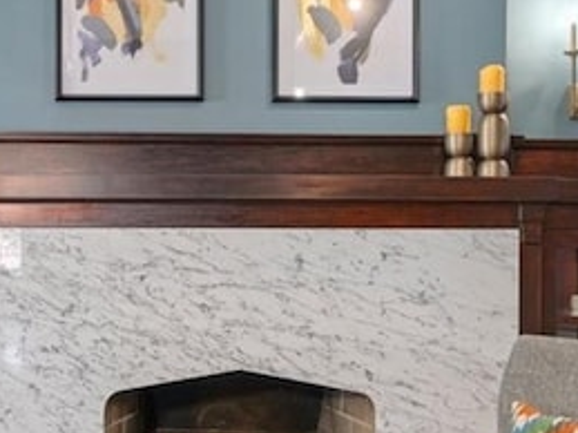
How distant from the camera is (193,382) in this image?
3.55 meters

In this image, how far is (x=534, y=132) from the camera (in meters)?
3.61

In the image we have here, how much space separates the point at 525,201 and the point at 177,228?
3.95ft

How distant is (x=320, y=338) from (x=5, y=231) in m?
1.16

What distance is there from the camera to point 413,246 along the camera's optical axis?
3.17m

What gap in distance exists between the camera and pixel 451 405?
3.17 meters

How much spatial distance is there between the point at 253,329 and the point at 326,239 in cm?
40

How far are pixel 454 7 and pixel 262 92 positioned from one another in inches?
30.3

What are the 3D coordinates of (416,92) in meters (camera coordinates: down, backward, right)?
(-0.45, -3.39, 0.46)

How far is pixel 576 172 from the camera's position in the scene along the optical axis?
3.60 metres

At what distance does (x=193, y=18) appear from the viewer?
3.31 m

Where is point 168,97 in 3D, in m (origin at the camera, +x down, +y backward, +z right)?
(-0.43, -3.30, -0.44)

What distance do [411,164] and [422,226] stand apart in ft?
1.06

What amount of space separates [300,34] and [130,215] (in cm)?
92

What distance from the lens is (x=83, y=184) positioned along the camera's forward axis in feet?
10.0

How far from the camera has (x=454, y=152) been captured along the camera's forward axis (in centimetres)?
332

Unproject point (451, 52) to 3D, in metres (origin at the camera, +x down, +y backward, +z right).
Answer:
(-0.60, -3.40, 0.59)

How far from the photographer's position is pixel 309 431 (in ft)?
11.8
